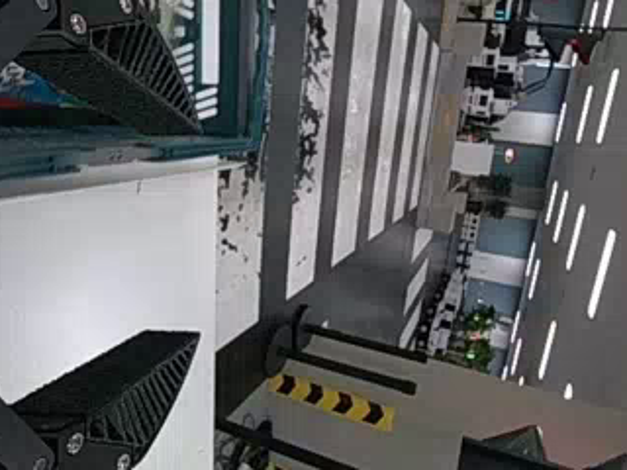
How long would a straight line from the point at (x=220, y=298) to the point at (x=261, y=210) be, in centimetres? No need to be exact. Around 49 cm.
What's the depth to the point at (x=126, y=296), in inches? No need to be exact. That's 20 in.
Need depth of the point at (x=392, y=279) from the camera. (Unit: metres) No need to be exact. Looks like 5.64 m.
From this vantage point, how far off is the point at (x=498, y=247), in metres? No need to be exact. 13.45 m.
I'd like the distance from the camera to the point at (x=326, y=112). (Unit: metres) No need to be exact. Somewhere near 2.73 m.
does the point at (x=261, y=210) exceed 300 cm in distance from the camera no
